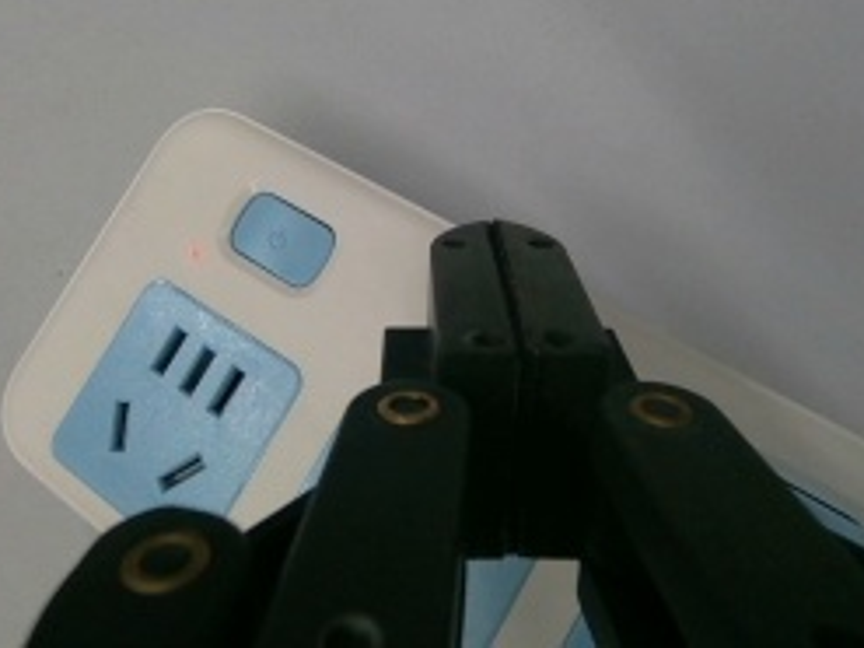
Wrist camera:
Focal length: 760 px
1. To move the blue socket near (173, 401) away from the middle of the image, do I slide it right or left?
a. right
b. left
b. left
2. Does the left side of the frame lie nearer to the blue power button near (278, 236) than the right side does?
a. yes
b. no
a. yes
